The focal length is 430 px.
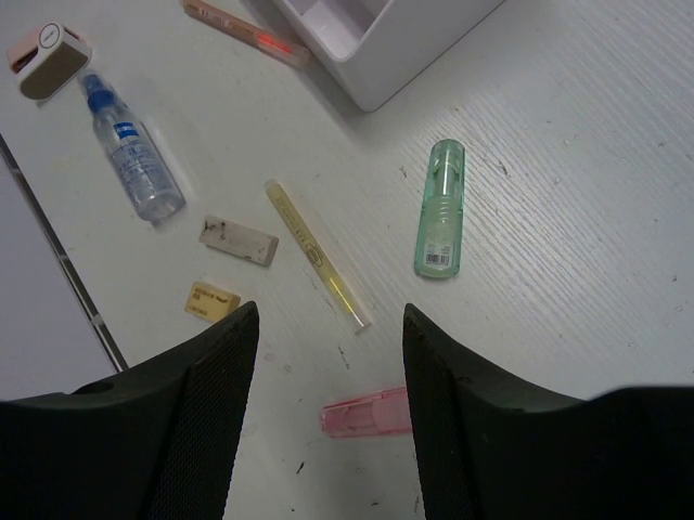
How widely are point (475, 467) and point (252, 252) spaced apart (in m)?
0.241

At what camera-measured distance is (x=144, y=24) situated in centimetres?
34.0

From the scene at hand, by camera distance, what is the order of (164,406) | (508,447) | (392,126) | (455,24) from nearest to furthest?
(508,447), (164,406), (455,24), (392,126)

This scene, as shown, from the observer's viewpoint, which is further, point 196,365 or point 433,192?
point 433,192

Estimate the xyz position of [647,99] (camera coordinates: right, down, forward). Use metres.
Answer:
(0.173, -0.096, 0.241)

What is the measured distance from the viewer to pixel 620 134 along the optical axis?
0.243 metres

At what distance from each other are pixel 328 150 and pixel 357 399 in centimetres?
16.6

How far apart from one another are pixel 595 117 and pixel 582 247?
0.255 feet

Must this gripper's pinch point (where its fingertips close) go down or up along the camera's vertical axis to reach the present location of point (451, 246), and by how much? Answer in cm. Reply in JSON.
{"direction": "up", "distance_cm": 2.8}

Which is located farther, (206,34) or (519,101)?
(206,34)

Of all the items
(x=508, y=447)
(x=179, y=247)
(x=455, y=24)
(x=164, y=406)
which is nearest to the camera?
(x=508, y=447)

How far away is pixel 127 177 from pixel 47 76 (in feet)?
0.451

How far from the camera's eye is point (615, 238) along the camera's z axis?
0.788ft

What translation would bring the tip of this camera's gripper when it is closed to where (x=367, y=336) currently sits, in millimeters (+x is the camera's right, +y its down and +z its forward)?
(19, 28, 124)

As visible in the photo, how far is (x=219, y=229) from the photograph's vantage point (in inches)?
11.62

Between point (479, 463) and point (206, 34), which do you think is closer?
point (479, 463)

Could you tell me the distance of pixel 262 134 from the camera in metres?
0.304

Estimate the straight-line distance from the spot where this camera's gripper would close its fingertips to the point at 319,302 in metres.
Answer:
0.135

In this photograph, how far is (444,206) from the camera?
0.253 metres

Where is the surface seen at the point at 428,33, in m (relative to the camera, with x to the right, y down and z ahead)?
(0.046, -0.133, 0.240)

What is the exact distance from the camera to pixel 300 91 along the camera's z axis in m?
0.299

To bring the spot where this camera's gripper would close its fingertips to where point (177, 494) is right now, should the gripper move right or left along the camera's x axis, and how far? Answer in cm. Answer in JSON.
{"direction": "left", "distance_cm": 2.6}

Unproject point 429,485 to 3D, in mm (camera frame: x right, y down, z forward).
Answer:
(20, 52, 100)

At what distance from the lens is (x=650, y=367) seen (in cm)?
23.0

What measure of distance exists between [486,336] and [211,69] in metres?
0.275

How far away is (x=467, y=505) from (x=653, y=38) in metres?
0.288

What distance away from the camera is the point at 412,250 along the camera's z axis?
27.0 centimetres
